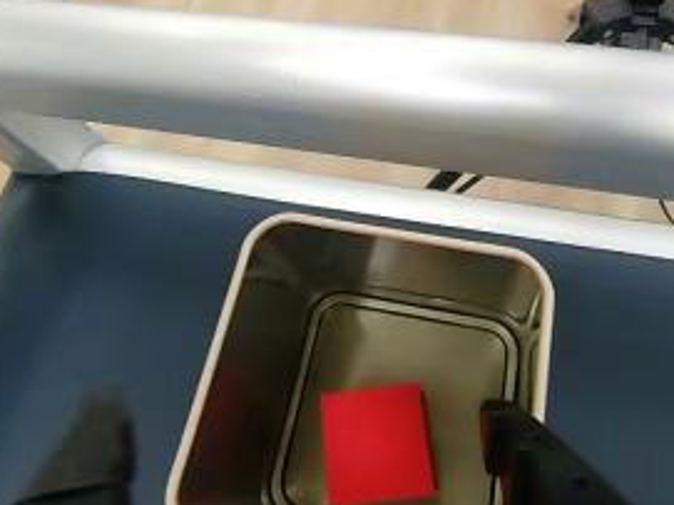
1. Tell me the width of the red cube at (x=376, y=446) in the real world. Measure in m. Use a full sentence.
A gripper closing on the red cube at (x=376, y=446) needs an opening of about 0.03 m.
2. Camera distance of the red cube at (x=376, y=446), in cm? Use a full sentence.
The red cube at (x=376, y=446) appears at a camera distance of 17 cm.
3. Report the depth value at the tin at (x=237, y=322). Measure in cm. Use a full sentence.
The tin at (x=237, y=322) appears at a camera distance of 15 cm.
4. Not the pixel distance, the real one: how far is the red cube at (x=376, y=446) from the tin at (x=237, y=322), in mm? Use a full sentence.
A string stretched from the red cube at (x=376, y=446) to the tin at (x=237, y=322) would measure 59 mm.
